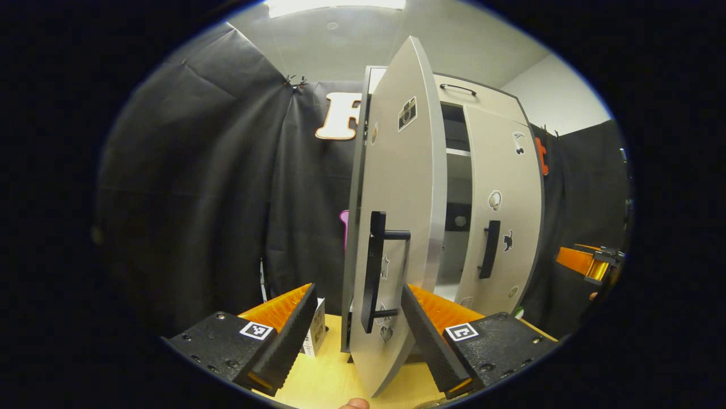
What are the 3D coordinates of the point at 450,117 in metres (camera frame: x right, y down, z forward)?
(0.275, -0.313, 0.452)

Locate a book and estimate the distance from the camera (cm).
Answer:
[317,329], 42.7 cm

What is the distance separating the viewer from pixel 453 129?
0.532 m

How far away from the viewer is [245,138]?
18.07 inches

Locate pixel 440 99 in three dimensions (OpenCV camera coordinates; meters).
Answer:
(0.208, -0.324, 0.369)

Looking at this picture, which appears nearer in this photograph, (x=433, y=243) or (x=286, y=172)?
(x=433, y=243)

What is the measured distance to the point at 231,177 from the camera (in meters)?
0.425

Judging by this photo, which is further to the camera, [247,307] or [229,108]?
[247,307]

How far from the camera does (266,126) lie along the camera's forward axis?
1.828ft

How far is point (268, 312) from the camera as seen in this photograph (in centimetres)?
8.2

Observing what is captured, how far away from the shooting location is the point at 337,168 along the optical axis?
2.208 ft

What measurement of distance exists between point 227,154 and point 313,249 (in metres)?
0.491

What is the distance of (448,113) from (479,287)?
0.514 metres

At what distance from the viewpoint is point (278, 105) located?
0.604m

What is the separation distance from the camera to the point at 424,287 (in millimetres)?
117

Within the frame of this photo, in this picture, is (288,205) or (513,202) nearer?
(513,202)

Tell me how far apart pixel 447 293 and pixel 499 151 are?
467 mm

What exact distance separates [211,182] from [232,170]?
9.1 cm
